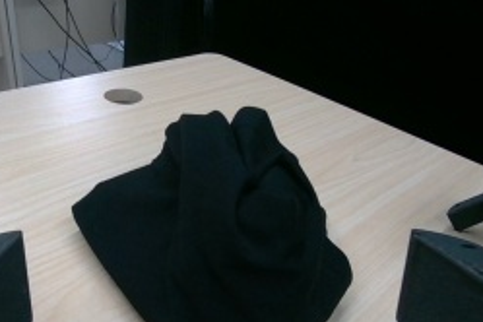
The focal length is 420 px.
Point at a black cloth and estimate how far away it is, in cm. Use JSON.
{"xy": [202, 225], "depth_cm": 22.1}
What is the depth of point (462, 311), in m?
0.075
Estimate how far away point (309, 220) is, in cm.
22.5
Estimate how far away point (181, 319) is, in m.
0.232
